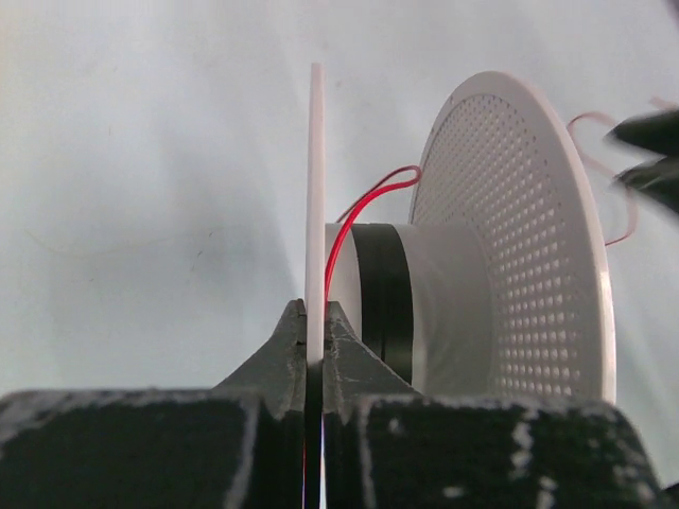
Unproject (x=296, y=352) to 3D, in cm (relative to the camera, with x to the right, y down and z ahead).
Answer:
(-0.9, 2.1, 9.9)

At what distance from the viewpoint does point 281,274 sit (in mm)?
391

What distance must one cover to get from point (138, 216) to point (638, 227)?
536mm

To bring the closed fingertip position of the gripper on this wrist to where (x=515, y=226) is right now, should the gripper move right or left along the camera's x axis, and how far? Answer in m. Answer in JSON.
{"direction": "right", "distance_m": 0.060}

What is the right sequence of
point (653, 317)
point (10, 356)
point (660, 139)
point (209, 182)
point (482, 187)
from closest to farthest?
point (482, 187), point (660, 139), point (10, 356), point (209, 182), point (653, 317)

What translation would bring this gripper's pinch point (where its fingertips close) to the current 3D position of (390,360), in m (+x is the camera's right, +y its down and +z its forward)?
(0.024, 0.016, 0.005)

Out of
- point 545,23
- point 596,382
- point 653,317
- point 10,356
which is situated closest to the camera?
point 596,382

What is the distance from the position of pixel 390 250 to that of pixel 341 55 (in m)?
0.390

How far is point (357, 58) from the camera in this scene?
19.63 inches

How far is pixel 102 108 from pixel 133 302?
0.179 m

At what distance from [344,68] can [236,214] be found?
0.694ft

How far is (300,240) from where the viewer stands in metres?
0.407

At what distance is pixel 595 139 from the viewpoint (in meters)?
0.565

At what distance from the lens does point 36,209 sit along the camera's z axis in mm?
349

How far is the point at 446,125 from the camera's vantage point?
20.0cm

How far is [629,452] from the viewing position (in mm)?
33

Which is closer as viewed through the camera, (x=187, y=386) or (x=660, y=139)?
(x=660, y=139)

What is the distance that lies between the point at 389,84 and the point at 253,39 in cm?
15.2

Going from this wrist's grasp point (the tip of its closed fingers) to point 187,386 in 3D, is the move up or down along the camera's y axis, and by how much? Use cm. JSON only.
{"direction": "down", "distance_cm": 8.0}

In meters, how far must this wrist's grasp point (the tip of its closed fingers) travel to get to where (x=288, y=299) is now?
0.239

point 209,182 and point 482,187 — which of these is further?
point 209,182

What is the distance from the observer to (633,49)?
0.656 metres

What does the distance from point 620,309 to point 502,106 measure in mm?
427

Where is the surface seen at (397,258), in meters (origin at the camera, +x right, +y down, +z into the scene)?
(0.021, 0.001, 0.166)

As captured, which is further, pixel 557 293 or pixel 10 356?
pixel 10 356

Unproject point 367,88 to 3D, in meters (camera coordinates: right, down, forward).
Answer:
(0.030, -0.177, 0.488)

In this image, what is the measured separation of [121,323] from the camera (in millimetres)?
340
